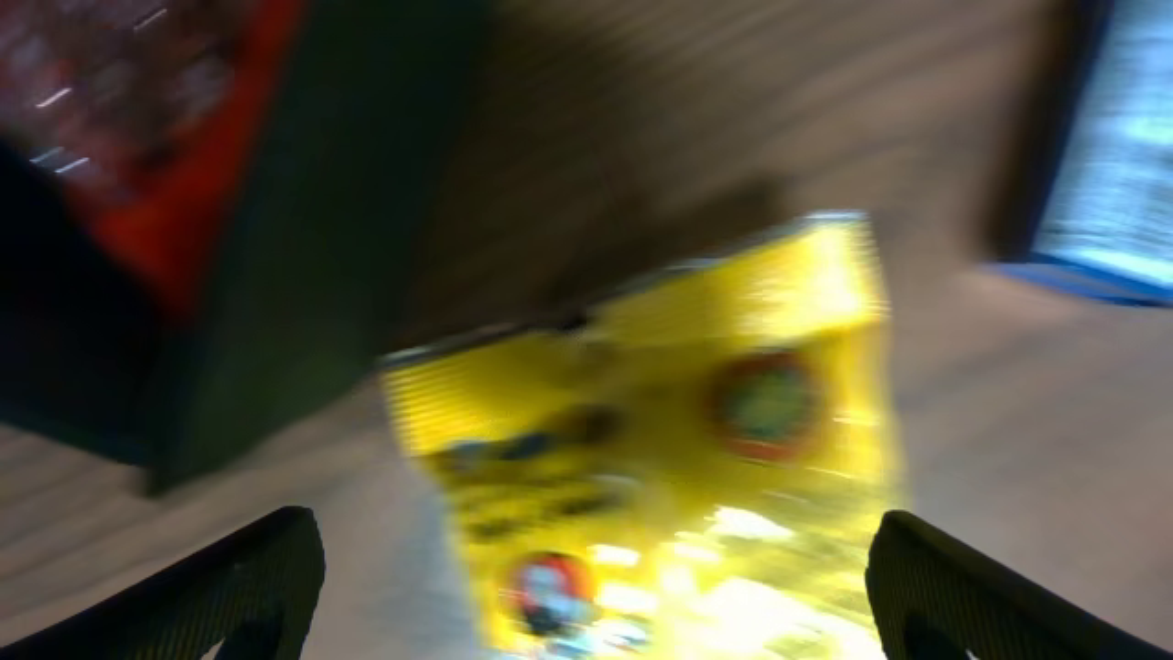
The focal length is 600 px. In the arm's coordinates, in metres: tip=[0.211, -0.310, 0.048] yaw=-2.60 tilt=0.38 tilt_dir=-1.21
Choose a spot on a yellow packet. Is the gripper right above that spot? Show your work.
Yellow packet: pixel (653, 446)
Spot straight below the gripper: (575, 476)
Offset right in the image ≈ 0.016 m
Offset up in the image ≈ 0.007 m
Image right, in the arm's axes = (cos(yaw), sin(yaw)) = (cos(-2.60), sin(-2.60)) = (-0.857, -0.516)
Image up, in the arm's axes = (-sin(yaw), cos(yaw)) = (0.516, -0.857)
Move = offset right · image right + offset up · image up = 0.016 · (-0.857, -0.516) + 0.007 · (0.516, -0.857) = (-0.010, -0.014) m
Target = tip + move = (0.211, -0.310) + (-0.010, -0.014) = (0.201, -0.324) m
Length of the move = √((-0.010)² + (-0.014)²) = 0.017 m
Lined up (within 0.02 m)? 0.017 < 0.02, so yes
